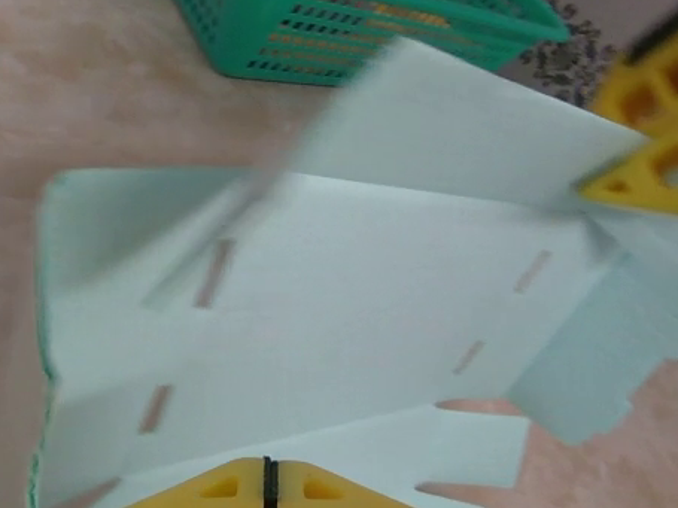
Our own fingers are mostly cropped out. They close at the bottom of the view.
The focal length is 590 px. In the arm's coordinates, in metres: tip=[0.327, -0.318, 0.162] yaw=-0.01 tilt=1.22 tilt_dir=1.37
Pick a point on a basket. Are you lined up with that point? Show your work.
Basket: at (274, 18)
Going straight down, the gripper lands: below the image
Error right in the image ≈ 0.036 m
Error up in the image ≈ 0.323 m
Image right, in the arm's axes = (cos(yaw), sin(yaw)) = (cos(-0.01), sin(-0.01)) = (1.000, -0.010)
Image up, in the arm's axes = (-sin(yaw), cos(yaw)) = (0.010, 1.000)
Move = error right × image right + error up × image up = 0.036 × (1.000, -0.010) + 0.323 × (0.010, 1.000) = (0.039, 0.323) m
Goal = tip + move = (0.327, -0.318) + (0.039, 0.323) = (0.366, 0.005) m
Length of the move = √(0.039² + 0.323²) = 0.325 m
Lined up (within 0.02 m)? 0.325 ≥ 0.02, so no
